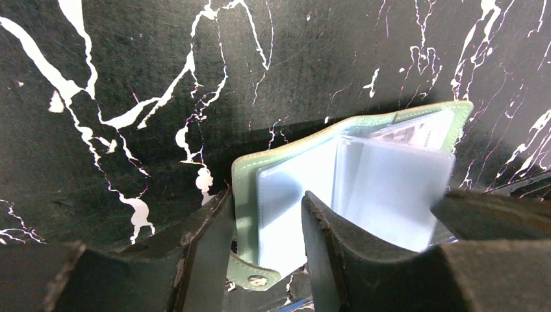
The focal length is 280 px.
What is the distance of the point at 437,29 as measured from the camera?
0.486 ft

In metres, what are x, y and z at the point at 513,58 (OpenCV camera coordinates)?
(0.165, -0.068, 0.189)

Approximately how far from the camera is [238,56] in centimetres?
11.3

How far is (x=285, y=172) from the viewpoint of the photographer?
14.4cm

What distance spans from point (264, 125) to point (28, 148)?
0.09 metres

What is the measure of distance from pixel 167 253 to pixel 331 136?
10.9 centimetres

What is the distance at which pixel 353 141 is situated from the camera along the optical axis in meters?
0.16

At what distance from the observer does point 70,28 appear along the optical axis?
8.7 cm

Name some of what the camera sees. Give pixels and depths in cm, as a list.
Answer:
- card holder (243, 188): 13.8 cm

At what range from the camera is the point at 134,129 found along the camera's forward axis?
112 millimetres

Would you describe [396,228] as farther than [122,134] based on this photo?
Yes

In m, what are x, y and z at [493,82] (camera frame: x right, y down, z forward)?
(0.156, -0.054, 0.194)

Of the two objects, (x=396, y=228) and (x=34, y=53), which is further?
(x=396, y=228)

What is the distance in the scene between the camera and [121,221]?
132 mm

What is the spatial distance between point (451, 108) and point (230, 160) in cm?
14.2

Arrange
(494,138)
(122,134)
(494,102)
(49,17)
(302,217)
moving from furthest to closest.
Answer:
(494,138) > (494,102) > (302,217) > (122,134) > (49,17)

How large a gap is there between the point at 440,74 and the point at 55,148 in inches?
7.83

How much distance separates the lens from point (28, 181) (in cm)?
10.5
